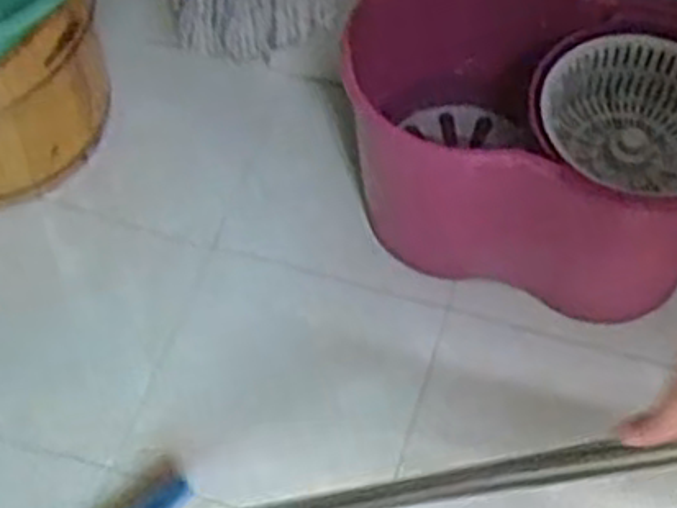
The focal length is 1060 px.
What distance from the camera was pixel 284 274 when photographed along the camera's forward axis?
126.4 centimetres

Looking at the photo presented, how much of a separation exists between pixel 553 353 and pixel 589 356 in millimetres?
40

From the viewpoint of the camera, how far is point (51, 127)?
124.6cm

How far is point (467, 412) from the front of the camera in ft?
3.756

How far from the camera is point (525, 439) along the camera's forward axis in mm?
1115

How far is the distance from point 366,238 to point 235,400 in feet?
0.814

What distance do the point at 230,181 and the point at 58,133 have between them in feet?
0.757

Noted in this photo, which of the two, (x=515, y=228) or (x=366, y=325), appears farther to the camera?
(x=366, y=325)

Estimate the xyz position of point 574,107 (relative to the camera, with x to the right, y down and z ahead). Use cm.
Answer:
(25.6, -15.9, 114.7)

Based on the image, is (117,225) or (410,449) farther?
(117,225)

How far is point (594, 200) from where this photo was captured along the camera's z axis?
1009 mm

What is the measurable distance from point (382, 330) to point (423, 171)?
0.846 feet

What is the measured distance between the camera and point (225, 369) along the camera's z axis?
1217mm

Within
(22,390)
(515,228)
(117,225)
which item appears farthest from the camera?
(117,225)

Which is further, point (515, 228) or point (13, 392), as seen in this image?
point (13, 392)

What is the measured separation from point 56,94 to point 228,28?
23.9 centimetres

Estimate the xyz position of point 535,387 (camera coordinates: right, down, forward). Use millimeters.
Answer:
(215, 146, 1165)

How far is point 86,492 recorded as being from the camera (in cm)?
115.4

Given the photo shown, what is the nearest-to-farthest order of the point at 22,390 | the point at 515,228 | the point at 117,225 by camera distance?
the point at 515,228, the point at 22,390, the point at 117,225

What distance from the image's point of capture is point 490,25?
3.946 feet

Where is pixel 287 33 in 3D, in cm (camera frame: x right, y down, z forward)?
(-5.2, -22.6, 108.6)

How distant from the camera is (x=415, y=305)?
4.092 feet

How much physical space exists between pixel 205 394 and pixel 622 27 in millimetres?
610
